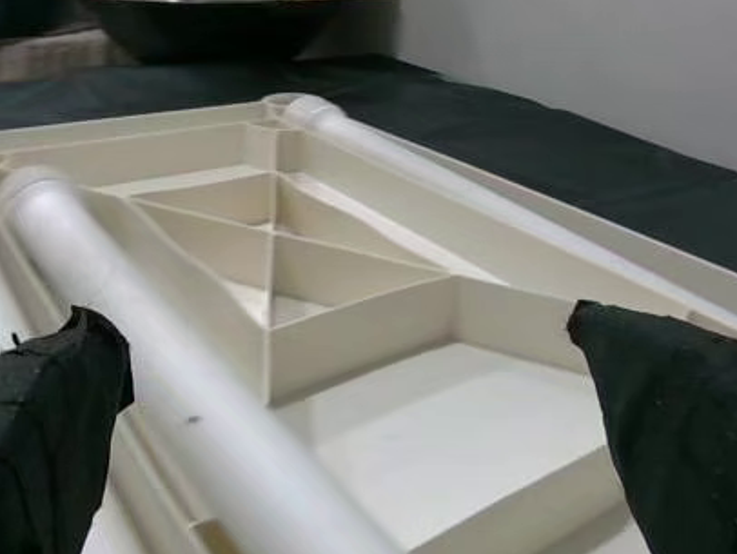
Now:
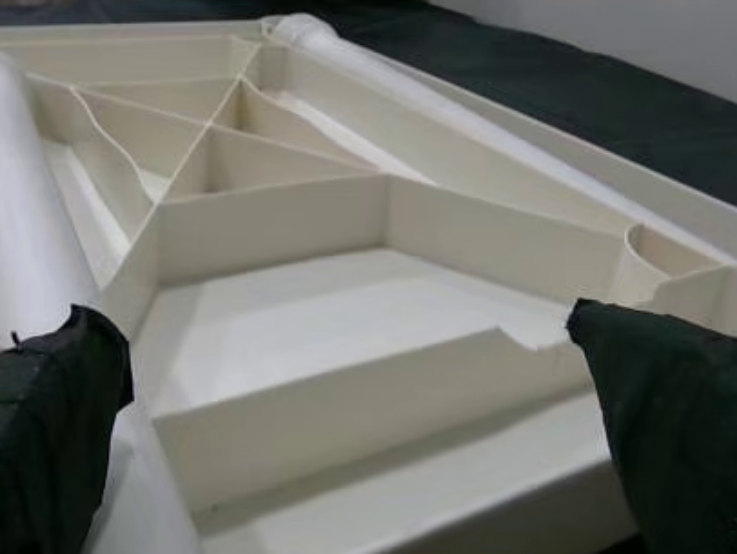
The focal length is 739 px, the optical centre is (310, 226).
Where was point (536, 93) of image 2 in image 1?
[502, 157]
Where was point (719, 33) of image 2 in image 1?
[664, 91]
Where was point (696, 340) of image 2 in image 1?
on the gripper
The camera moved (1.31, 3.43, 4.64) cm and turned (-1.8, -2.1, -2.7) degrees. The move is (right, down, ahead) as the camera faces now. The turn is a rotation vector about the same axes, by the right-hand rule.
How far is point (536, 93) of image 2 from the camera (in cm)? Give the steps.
Match in image 1: (502, 157)
Lens distortion: small
With the camera's turn undone = (502, 157) rotated by (1.8, 2.1, 2.7) degrees = (536, 143)
Parallax in y = 143 - 93 = 50 px
Pixels from centre = 143 - 226 = -83 px
Depth = (focal length × move down - pixels from centre × move ahead) / parallax = (739 × 3.43 - (-83) × 4.64) / 50 = (2534.77 - (-385.12)) / 50 = 2919.89 / 50 = 58.4 cm
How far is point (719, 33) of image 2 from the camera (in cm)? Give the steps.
Match in image 1: (664, 91)
Lens distortion: small
With the camera's turn undone = (664, 91) rotated by (1.8, 2.1, 2.7) degrees = (707, 82)
Parallax in y = 82 - 33 = 49 px
Pixels from centre = 82 - 226 = -144 px
Depth = (focal length × move down - pixels from centre × move ahead) / parallax = (739 × 3.43 - (-144) × 4.64) / 49 = (2534.77 - (-668.16)) / 49 = 3202.93 / 49 = 65.4 cm
